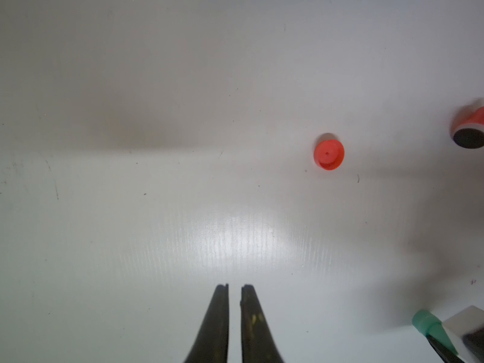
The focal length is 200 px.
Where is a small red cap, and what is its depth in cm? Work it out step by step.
Location: (330, 152)
Opposite edges: (313, 154), (344, 154)
Apparent size = 344 - 313 = 31 px
Actual size ~ 2.9 cm
Depth = focal length * actual size / apparent size = 200 * 2.9 / 31 = 18.7 cm
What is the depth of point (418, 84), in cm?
18.8
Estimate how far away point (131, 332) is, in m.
0.20
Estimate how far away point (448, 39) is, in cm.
18.2
